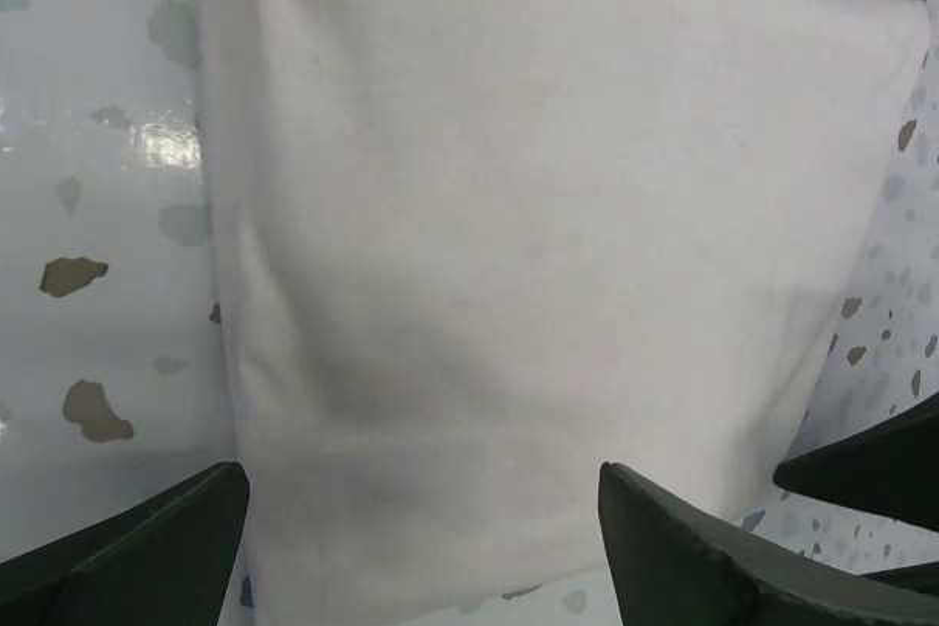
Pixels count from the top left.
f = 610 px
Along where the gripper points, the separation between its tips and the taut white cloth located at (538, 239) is 7.6 centimeters.
